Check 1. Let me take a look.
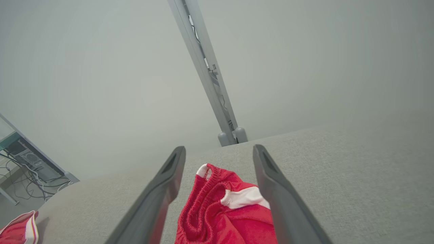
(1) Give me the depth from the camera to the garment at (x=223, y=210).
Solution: 8.7 inches
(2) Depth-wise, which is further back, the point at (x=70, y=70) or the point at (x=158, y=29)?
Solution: the point at (x=70, y=70)
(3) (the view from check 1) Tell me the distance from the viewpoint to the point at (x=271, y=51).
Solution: 19.8 inches
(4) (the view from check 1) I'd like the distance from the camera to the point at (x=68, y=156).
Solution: 34.6 inches
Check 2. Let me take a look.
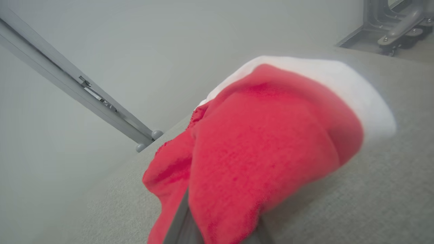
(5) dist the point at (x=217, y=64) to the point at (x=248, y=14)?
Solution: 6.7 inches
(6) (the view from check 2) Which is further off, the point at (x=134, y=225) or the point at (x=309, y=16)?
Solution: the point at (x=309, y=16)
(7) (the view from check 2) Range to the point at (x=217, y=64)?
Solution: 21.5 inches
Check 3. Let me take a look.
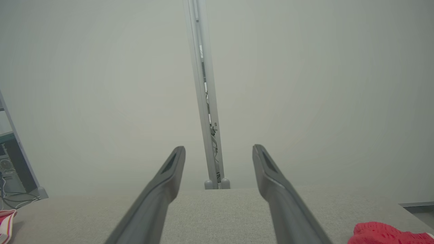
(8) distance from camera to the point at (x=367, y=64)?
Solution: 21.9 inches
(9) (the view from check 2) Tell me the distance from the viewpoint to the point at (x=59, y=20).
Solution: 14.4 inches
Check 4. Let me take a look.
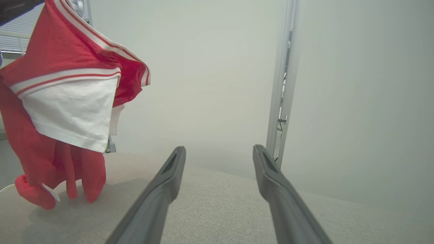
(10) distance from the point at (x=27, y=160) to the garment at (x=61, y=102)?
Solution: 4.1 inches
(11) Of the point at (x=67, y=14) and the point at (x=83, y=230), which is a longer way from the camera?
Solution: the point at (x=83, y=230)
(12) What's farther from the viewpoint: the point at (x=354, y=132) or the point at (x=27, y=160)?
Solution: the point at (x=354, y=132)
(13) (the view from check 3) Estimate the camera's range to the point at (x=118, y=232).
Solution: 2.2 inches
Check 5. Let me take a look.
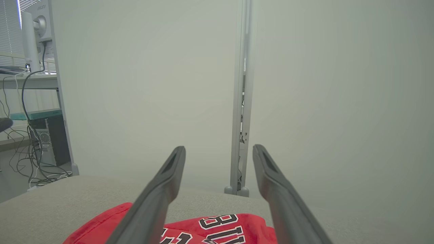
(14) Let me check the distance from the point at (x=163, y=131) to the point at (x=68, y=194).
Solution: 16.8 inches
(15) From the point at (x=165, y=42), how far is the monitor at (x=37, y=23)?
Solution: 36.0 inches
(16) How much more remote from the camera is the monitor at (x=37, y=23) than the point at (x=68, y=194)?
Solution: 18.2 inches
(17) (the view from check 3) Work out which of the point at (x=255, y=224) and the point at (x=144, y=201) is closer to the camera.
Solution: the point at (x=144, y=201)
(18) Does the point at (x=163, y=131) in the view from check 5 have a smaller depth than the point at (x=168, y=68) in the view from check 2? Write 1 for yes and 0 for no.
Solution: 0
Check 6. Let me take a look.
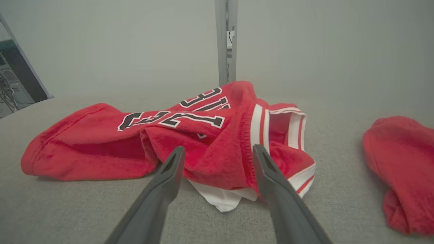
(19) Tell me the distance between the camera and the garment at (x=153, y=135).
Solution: 6.7 inches
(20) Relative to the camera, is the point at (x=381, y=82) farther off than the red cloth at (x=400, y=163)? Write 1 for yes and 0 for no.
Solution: 1
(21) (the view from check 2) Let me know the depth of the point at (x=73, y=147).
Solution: 21.3 inches
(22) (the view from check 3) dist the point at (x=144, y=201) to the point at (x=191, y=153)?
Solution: 26.6 inches
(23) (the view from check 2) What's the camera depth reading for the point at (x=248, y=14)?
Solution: 19.2 inches
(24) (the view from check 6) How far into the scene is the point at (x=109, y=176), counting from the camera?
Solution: 8.6 inches
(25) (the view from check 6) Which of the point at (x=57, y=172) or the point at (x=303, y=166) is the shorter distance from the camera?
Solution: the point at (x=303, y=166)
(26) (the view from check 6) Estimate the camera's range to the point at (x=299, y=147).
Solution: 8.9 inches
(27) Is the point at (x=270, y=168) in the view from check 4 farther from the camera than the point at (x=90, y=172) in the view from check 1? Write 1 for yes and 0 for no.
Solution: 0
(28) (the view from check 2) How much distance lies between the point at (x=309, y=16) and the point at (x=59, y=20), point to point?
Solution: 28.1 inches
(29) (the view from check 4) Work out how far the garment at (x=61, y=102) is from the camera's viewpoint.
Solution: 8.5 inches
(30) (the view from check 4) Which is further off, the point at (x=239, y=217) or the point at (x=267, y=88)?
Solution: the point at (x=267, y=88)
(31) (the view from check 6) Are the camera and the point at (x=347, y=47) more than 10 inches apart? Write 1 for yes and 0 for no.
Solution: 1
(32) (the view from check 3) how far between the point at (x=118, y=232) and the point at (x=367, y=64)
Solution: 31.4 inches
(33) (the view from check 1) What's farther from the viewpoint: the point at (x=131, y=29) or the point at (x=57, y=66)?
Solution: the point at (x=57, y=66)
